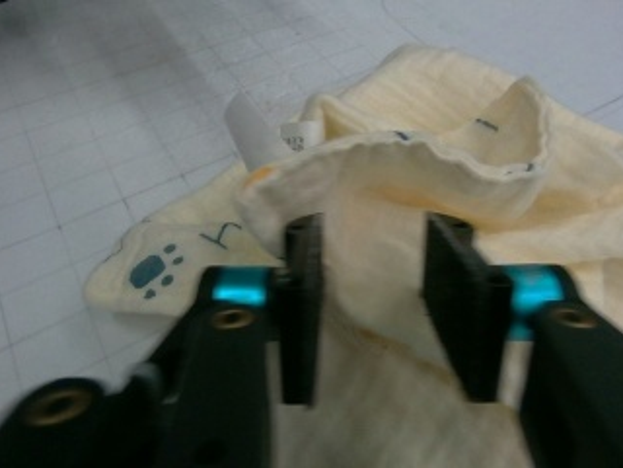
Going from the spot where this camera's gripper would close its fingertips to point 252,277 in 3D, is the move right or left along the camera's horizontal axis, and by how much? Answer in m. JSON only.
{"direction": "left", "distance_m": 0.025}

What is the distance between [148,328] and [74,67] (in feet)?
0.525

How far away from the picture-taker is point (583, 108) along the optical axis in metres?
0.201

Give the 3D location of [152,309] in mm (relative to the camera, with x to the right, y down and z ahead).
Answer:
(-46, 22, 125)

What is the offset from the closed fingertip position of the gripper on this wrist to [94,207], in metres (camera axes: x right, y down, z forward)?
(-0.098, -0.017, 0.055)

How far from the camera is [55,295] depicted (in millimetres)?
146

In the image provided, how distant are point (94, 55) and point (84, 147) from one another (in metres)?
0.068

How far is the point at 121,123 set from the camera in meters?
0.194

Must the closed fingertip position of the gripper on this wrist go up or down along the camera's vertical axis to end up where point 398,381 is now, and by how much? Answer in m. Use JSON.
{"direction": "down", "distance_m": 0.029}

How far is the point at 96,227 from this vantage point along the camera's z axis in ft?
0.531

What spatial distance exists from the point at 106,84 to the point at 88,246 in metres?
0.095

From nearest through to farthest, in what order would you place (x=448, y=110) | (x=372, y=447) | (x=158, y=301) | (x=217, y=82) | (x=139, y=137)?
1. (x=372, y=447)
2. (x=158, y=301)
3. (x=448, y=110)
4. (x=139, y=137)
5. (x=217, y=82)

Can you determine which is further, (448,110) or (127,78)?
(127,78)

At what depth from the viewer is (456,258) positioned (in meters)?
0.081

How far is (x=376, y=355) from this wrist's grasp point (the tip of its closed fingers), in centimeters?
2.5

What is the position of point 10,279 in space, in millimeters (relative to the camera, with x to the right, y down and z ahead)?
(-103, 16, 149)

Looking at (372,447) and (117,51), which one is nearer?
(372,447)

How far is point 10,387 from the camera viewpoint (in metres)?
0.129

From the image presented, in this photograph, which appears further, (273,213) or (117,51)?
(117,51)

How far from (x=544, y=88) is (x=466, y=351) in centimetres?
18.7

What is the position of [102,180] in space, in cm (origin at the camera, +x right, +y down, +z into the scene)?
(-8.5, -2.2, 17.5)

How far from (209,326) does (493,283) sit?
0.048 meters

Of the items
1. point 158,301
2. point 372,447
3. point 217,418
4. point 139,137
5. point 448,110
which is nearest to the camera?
point 217,418

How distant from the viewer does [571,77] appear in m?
0.216

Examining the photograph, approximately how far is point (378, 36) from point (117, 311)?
0.638 feet

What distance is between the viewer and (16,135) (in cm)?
19.0

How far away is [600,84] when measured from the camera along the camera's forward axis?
8.33 inches
